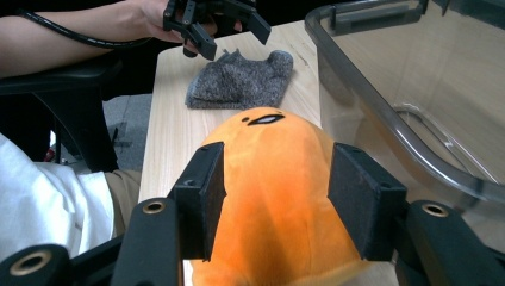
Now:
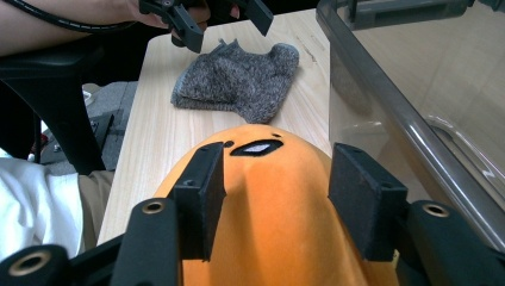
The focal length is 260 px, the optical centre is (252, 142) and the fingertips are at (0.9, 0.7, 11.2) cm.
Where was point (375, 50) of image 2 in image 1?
[351, 52]
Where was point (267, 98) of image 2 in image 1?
[268, 95]
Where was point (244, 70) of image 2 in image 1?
[248, 74]
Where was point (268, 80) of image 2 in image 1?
[268, 81]
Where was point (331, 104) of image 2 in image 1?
[321, 98]
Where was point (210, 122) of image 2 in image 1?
[220, 118]
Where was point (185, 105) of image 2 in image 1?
[197, 105]
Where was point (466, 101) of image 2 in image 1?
[431, 88]
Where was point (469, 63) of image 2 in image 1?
[429, 57]
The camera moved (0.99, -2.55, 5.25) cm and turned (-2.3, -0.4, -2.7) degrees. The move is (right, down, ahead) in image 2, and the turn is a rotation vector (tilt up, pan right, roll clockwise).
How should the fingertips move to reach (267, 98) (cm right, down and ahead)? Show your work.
Match in image 1: (268, 95)
Lens distortion: small
Corrected for the turn = (268, 95) rotated by (2.3, 0.4, 2.7) degrees = (272, 85)
Disparity in y = 85 - 98 = -13 px
Pixels from centre = 85 - 142 = -57 px
Depth = (focal length * move down - pixels from centre * move ahead) / disparity = (260 * (-2.55) - (-57) * 5.25) / (-13) = (-663 - (-299.25)) / (-13) = -363.75 / (-13) = 28.0 cm
Right of the camera = (x - centre x) * depth / focal length = (267 - 252) * 28.0 / 260 = 1.6 cm
Down from the camera = (y - centre y) * depth / focal length = (98 - 142) * 28.0 / 260 = -4.7 cm
From the fingertips = (right, down, depth) - fingertips = (1.6, -4.7, 28.0) - (0.9, 0.7, 11.2) = (0.7, -5.4, 16.8) cm
If I closed now, would that point be between the fingertips? no
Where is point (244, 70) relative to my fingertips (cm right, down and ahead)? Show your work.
Match in image 1: (248, 74)
Lens distortion: small
Corrected for the turn = (248, 74) rotated by (2.3, 0.4, 2.7) degrees = (253, 63)
Disparity in x = 253 - 244 = 9 px, too small to triangulate
Estimated depth: about 29.8 cm
Right of the camera = (x - centre x) * depth / focal length = (244 - 252) * 29.8 / 260 = -0.9 cm
Down from the camera = (y - centre y) * depth / focal length = (70 - 142) * 29.8 / 260 = -8.3 cm
From the fingertips = (right, down, depth) - fingertips = (-0.9, -8.3, 29.8) - (0.9, 0.7, 11.2) = (-1.8, -9.0, 18.6) cm
If I closed now, would that point be between the fingertips? no
